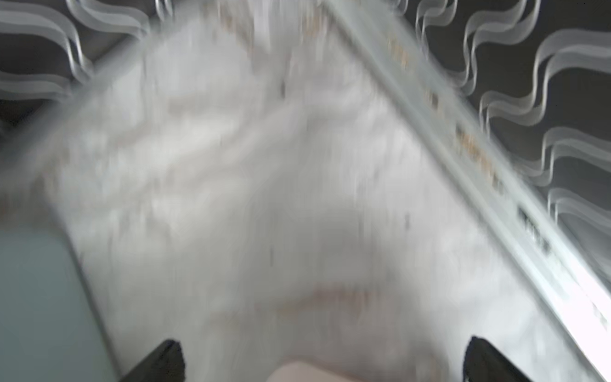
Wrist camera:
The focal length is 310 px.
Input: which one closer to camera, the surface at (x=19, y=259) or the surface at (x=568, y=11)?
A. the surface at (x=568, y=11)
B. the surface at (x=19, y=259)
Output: A
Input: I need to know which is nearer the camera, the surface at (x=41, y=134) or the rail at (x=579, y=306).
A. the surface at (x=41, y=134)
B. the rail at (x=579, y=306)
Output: B
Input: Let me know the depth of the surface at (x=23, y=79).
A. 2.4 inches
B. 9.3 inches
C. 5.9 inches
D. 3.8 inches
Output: B
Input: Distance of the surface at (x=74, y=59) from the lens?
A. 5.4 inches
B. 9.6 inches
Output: B
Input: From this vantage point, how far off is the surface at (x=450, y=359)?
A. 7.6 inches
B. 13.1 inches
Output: A
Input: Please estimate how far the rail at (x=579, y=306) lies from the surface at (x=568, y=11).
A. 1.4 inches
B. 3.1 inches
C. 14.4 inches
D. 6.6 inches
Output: D
